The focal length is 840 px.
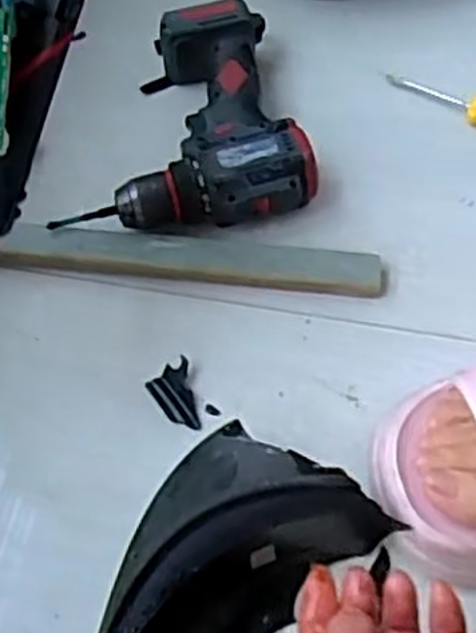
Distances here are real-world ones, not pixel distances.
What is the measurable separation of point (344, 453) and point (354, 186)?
0.212 meters

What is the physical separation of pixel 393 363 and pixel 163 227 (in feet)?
0.596

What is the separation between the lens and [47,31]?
41.1cm

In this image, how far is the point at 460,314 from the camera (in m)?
0.587

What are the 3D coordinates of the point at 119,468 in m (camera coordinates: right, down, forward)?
(-0.073, 0.090, 0.532)

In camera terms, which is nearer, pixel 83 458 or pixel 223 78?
pixel 83 458

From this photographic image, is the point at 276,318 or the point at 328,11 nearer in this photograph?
the point at 276,318

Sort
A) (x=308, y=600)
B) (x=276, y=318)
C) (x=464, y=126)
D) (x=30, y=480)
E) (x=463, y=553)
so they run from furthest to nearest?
(x=464, y=126) → (x=276, y=318) → (x=30, y=480) → (x=463, y=553) → (x=308, y=600)

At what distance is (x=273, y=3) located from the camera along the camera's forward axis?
741 millimetres

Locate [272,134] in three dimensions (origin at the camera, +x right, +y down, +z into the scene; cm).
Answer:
(2.5, -13.2, 59.6)

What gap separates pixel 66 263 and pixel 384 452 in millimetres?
253

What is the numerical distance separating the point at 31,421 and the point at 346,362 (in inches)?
8.16

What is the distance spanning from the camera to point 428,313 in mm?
588

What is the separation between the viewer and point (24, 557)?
19.92 inches

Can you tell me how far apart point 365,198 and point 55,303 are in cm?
24.5

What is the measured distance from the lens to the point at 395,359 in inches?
22.43

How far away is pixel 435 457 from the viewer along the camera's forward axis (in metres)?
0.487

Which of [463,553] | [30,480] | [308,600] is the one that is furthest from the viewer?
[30,480]

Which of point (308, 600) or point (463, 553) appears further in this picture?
point (463, 553)

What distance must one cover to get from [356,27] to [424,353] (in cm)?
31.7

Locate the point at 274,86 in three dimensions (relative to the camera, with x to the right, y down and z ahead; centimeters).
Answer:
(3.2, -19.4, 68.8)

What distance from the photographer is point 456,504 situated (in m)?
0.474

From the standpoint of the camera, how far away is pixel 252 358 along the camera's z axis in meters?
0.568
